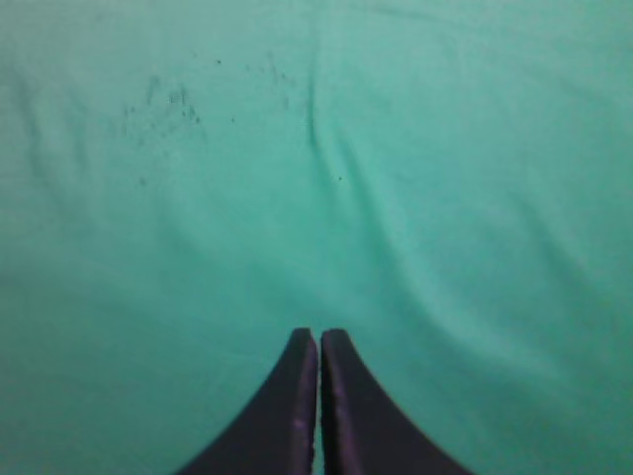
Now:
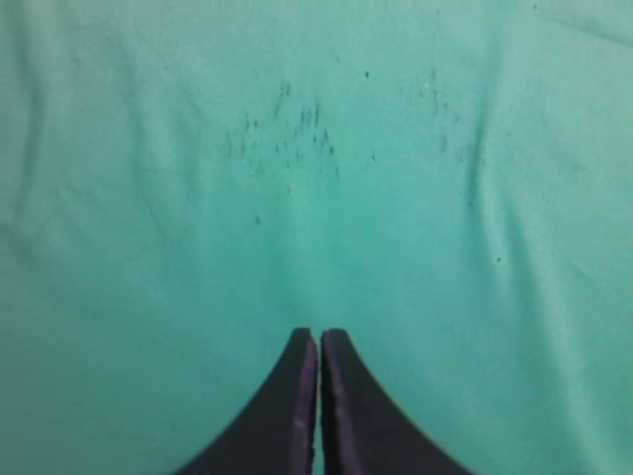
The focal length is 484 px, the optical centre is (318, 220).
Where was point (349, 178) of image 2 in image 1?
[215, 138]
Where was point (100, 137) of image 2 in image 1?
[0, 139]
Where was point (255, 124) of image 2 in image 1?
[132, 109]
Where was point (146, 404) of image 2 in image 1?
[59, 348]
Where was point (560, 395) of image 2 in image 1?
[401, 269]
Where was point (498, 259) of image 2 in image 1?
[340, 178]
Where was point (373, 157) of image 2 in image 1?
[232, 120]
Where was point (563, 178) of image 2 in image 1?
[378, 113]
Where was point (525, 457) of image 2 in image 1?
[383, 322]
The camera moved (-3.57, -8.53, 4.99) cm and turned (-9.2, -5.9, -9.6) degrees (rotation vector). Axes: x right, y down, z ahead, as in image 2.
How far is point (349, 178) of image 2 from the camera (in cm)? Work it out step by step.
Match in image 1: (215, 138)
Lens distortion: small
Without the rotation = (215, 138) rotated by (9.2, 5.9, 9.6) degrees = (285, 45)
Disparity in y = 45 - 178 = -133 px
Pixels from centre = 45 - 220 = -175 px
Depth = (focal length * move down - pixels from centre * move ahead) / disparity = (484 * (-8.53) - (-175) * 4.99) / (-133) = (-4128.52 - (-873.25)) / (-133) = -3255.27 / (-133) = 24.5 cm
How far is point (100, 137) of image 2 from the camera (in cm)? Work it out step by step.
Match in image 1: (0, 139)
Lens distortion: small
Without the rotation = (0, 139) rotated by (9.2, 5.9, 9.6) degrees = (78, 16)
Disparity in y = 16 - 137 = -121 px
Pixels from centre = 16 - 220 = -204 px
Depth = (focal length * move down - pixels from centre * move ahead) / disparity = (484 * (-8.53) - (-204) * 4.99) / (-121) = (-4128.52 - (-1017.96)) / (-121) = -3110.56 / (-121) = 25.7 cm
